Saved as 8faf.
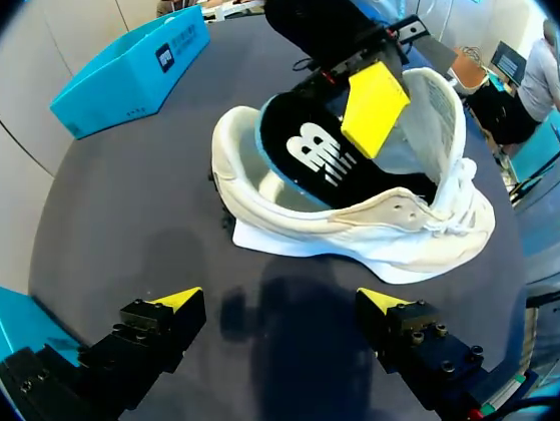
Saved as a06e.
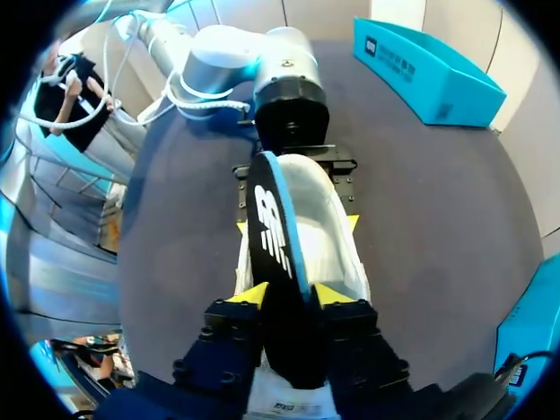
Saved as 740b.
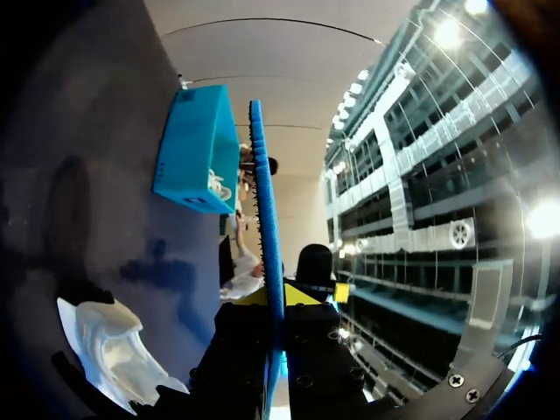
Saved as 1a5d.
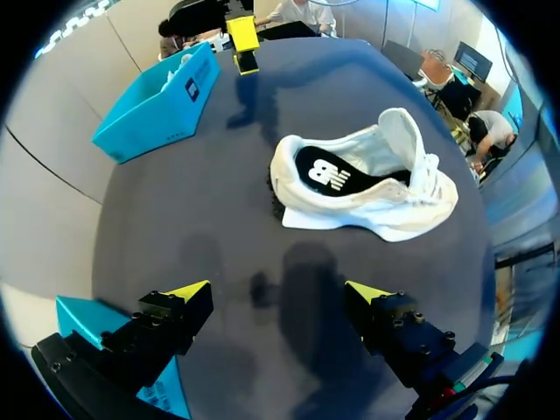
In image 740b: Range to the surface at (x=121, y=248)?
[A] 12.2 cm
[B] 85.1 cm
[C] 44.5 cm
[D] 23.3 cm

[D] 23.3 cm

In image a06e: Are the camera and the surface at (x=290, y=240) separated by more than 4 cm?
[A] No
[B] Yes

[B] Yes

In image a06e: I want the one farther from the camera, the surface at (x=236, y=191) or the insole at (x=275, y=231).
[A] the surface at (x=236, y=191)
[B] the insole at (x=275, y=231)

[A] the surface at (x=236, y=191)

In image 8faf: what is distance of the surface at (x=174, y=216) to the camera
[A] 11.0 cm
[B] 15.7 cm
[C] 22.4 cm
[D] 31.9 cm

[C] 22.4 cm

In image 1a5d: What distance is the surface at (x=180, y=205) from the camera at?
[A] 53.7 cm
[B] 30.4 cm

[B] 30.4 cm

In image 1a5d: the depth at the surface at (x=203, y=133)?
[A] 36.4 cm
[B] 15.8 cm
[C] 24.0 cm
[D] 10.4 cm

[A] 36.4 cm

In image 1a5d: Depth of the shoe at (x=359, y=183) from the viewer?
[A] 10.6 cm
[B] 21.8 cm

[B] 21.8 cm

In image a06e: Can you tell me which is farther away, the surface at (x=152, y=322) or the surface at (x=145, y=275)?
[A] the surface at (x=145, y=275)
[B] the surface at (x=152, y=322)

[A] the surface at (x=145, y=275)

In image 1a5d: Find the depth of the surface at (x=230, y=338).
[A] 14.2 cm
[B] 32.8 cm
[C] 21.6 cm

[C] 21.6 cm

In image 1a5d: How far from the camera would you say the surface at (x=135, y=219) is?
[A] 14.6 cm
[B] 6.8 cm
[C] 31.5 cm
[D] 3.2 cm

[C] 31.5 cm

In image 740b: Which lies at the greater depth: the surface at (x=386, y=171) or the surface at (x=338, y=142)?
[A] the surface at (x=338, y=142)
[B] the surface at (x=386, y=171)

[A] the surface at (x=338, y=142)

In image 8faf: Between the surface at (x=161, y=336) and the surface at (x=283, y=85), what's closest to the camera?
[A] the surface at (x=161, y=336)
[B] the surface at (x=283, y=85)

[A] the surface at (x=161, y=336)

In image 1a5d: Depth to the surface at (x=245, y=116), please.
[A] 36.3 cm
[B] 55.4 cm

[A] 36.3 cm

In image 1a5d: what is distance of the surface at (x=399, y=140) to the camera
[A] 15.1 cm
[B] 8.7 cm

[A] 15.1 cm

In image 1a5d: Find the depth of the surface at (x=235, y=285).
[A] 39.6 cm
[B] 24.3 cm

[B] 24.3 cm

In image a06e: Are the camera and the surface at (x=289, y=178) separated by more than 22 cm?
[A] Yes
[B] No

[B] No

